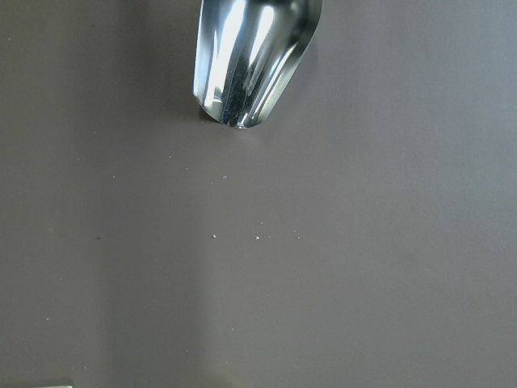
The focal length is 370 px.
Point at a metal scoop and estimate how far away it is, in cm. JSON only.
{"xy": [252, 40], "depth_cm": 32.4}
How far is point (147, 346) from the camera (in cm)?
34.8
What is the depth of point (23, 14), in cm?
34.5
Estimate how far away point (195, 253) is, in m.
0.35
